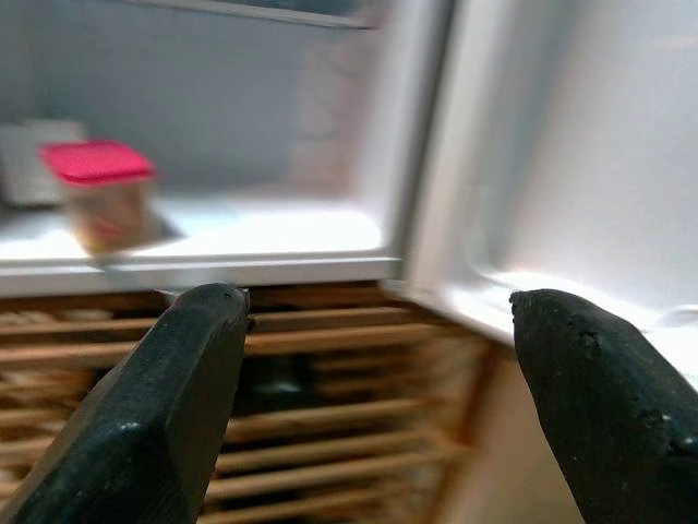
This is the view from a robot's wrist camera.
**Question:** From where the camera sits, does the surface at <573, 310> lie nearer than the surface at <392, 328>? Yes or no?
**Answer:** Yes

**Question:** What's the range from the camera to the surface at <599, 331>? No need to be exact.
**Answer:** 3 inches

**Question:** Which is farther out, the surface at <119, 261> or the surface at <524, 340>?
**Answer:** The surface at <119, 261>

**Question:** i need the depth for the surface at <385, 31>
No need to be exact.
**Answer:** 16 inches

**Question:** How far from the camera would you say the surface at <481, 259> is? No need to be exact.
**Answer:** 11 inches

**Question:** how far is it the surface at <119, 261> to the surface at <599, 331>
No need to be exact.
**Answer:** 14 inches

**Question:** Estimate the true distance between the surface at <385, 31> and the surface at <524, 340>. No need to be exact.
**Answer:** 15 inches

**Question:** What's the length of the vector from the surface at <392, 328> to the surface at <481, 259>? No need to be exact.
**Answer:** 4 inches

